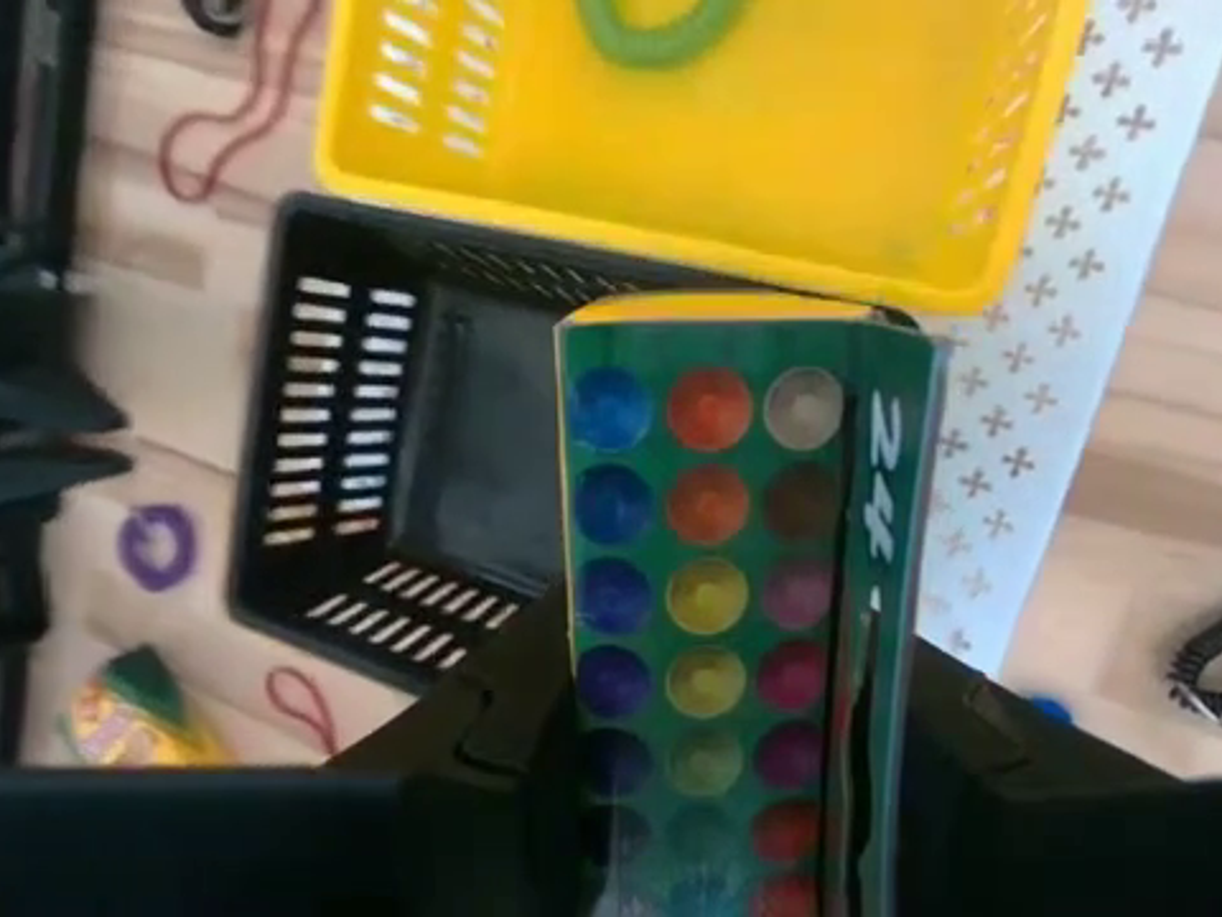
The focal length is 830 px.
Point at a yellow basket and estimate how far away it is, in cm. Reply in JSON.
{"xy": [815, 164], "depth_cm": 21.0}
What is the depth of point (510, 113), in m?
0.23
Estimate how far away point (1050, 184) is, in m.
0.19
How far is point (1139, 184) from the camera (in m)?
0.19
